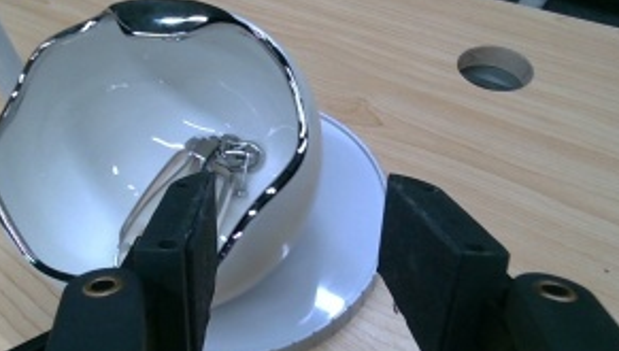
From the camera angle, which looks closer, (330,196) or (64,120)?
(64,120)

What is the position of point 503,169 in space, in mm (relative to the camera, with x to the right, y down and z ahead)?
(112, -3, 282)

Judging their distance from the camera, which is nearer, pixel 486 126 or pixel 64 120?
pixel 64 120

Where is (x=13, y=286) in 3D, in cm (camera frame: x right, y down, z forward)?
(-15.7, 5.9, 22.7)

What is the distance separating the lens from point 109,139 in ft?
0.756

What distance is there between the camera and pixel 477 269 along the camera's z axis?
0.077m

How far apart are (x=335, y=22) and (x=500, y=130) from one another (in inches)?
6.10

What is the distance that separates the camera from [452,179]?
0.276 meters

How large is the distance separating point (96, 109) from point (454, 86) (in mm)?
231

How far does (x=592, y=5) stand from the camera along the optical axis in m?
1.628

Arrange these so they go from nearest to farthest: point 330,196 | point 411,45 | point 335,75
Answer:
point 330,196, point 335,75, point 411,45

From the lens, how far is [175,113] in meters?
0.236

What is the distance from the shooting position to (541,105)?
12.43 inches

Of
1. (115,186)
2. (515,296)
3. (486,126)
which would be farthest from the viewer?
(486,126)

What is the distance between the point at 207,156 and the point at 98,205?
0.205 feet

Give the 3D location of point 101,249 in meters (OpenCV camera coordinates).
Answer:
(-0.097, 0.035, 0.205)

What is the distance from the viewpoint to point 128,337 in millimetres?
57

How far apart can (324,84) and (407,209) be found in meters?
0.244

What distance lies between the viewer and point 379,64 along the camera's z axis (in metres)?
0.342

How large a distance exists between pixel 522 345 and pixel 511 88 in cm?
31.4

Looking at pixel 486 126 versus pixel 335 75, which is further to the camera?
pixel 335 75

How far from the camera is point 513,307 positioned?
0.072m

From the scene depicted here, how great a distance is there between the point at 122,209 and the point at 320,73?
175 mm
